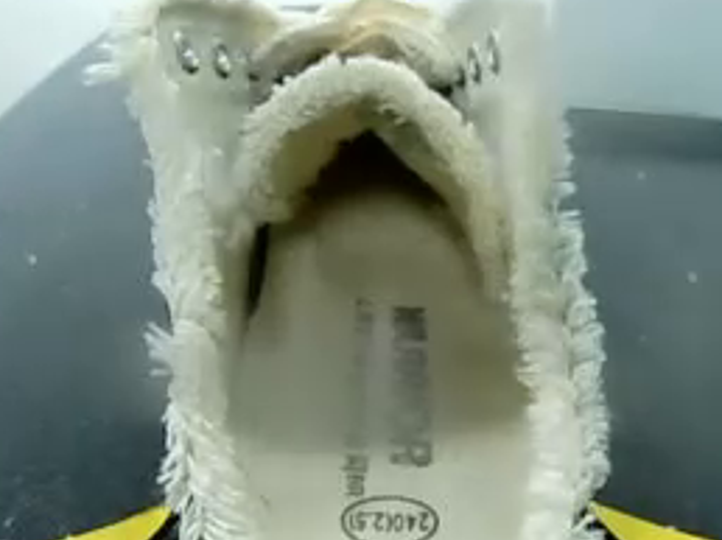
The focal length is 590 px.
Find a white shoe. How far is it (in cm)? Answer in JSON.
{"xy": [379, 351], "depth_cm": 13.4}
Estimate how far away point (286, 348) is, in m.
0.133
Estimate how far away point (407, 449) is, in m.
0.116
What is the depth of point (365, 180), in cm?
15.7
